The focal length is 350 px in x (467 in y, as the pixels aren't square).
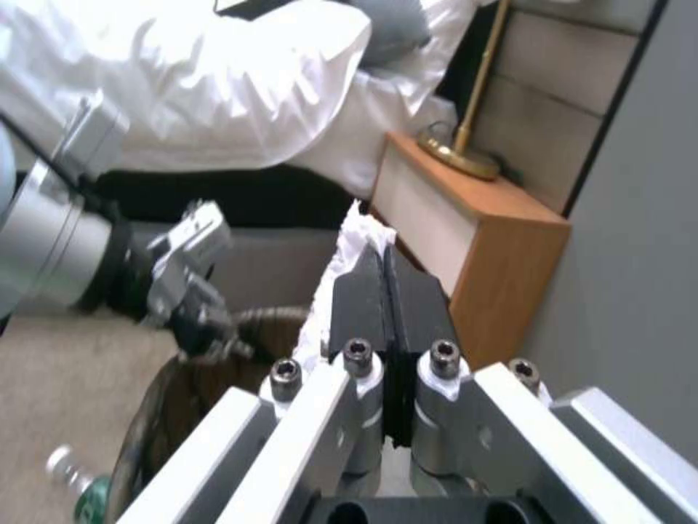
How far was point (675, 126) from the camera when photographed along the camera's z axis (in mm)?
647

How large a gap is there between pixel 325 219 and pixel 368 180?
14.9 centimetres

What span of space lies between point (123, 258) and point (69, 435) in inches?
19.53

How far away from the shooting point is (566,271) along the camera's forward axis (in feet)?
2.763

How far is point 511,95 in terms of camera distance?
37.64 inches

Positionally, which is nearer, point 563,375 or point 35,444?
point 35,444

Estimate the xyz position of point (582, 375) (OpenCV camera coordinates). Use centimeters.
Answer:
(53.7, 20.0, 81.5)

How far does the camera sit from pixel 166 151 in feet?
2.443

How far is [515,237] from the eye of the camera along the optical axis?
77.5cm

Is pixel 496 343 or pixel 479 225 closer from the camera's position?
pixel 479 225

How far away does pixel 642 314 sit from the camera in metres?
0.706

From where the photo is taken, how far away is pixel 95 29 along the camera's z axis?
56.1cm

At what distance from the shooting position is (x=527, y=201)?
0.862 m

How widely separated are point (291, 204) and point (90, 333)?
20.49 inches

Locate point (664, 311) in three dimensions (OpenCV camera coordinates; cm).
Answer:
(60.0, 7.2, 67.3)

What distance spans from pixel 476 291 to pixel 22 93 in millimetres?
861

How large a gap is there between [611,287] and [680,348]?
140 mm

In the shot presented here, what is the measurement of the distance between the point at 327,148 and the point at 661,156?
699 millimetres

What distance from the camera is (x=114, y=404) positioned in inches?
28.05

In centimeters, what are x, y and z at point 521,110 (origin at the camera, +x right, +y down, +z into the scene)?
(45.0, -29.6, 93.0)

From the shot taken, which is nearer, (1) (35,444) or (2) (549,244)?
(1) (35,444)
